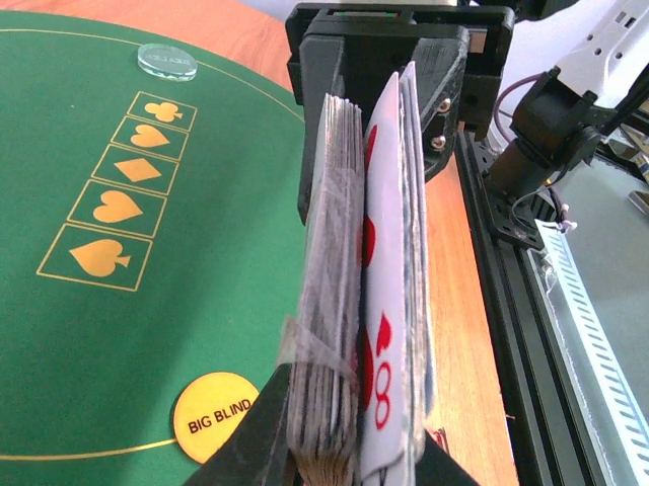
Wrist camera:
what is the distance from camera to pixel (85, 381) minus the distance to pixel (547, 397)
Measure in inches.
-4.3

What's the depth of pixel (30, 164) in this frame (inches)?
10.9

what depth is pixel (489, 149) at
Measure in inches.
22.7

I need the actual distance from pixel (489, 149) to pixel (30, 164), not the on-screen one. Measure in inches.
21.5

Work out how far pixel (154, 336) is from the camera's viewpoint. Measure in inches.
9.1

